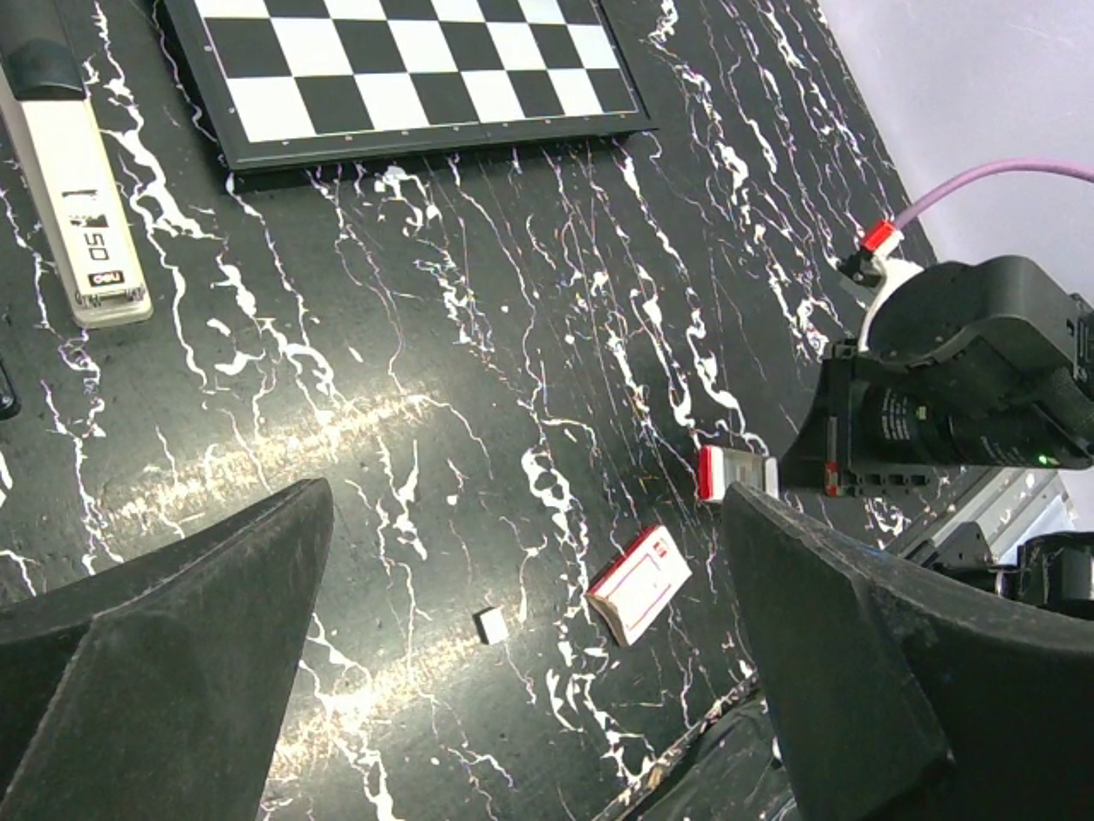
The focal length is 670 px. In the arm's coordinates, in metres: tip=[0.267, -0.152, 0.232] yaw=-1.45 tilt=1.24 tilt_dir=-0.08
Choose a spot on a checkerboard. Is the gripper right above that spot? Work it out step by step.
Checkerboard: at (305, 81)
Where the gripper would land: (305, 568)
Offset right in the picture ≈ -0.036 m
Offset up in the picture ≈ 0.257 m
Picture right, in the arm's axes = (cos(yaw), sin(yaw)) = (cos(-1.45), sin(-1.45)) = (0.121, -0.993)
Picture up, in the arm's axes = (-sin(yaw), cos(yaw)) = (0.993, 0.121)
Move = offset right * picture right + offset up * picture up = -0.036 * (0.121, -0.993) + 0.257 * (0.993, 0.121) = (0.251, 0.067) m
New position = tip + move = (0.267, -0.152) + (0.251, 0.067) = (0.518, -0.085) m
Length of the move = sqrt(0.251^2 + 0.067^2) = 0.260 m
Lined up (within 0.02 m)? 0.260 >= 0.02, so no
